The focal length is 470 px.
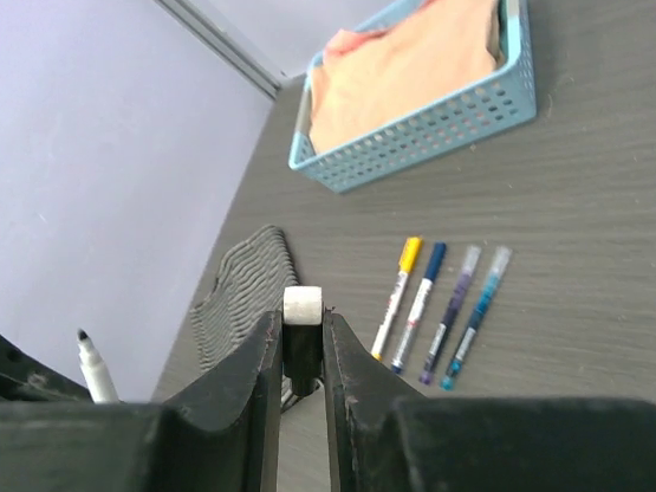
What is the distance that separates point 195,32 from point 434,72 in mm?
531

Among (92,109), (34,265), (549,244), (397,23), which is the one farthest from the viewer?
(92,109)

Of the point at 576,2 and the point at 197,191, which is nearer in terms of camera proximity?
the point at 576,2

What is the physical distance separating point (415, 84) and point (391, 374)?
0.485m

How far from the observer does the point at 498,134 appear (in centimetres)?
50.8

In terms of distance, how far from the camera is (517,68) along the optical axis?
43.0 cm

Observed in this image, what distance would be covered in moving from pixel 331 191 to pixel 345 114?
111 mm

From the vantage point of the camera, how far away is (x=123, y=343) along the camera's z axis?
0.763 m

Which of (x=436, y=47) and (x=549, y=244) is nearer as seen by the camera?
(x=549, y=244)

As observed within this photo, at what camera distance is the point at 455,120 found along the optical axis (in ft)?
1.610

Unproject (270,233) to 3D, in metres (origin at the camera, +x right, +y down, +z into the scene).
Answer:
(-0.085, -0.018, 0.679)

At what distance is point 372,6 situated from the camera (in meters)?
0.705

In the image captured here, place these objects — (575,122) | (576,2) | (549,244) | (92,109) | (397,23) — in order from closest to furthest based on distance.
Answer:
(549,244) < (575,122) < (576,2) < (397,23) < (92,109)

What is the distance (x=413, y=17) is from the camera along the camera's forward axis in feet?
1.873

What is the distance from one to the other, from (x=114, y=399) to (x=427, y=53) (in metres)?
0.483

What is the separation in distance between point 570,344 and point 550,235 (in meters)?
0.100

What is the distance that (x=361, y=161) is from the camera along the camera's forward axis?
1.865ft

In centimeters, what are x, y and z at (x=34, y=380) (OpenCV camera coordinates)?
(-13.1, 6.0, 19.7)

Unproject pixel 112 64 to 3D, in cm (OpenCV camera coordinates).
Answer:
(-35.3, -29.7, 75.2)

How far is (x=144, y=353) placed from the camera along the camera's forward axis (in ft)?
2.581

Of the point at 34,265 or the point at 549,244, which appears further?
the point at 34,265

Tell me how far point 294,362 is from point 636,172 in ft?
1.237

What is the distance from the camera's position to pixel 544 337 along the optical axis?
1.250 feet
